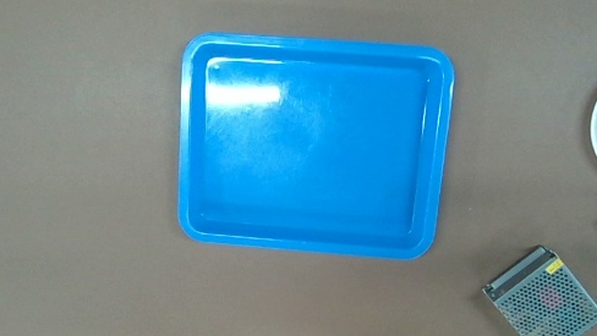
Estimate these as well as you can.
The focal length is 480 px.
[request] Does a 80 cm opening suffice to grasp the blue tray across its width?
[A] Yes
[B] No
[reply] [A]
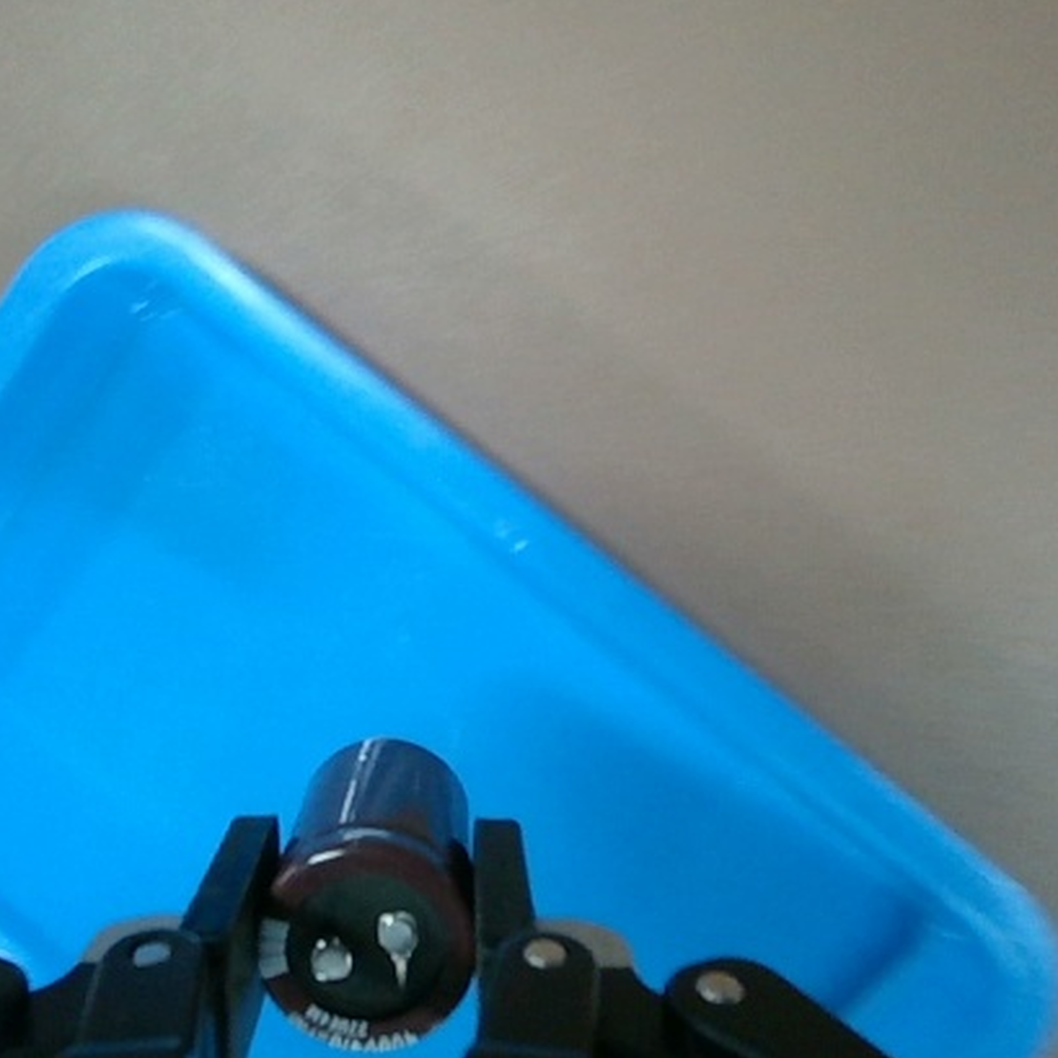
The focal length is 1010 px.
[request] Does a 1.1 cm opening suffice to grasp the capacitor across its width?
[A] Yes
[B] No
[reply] [B]
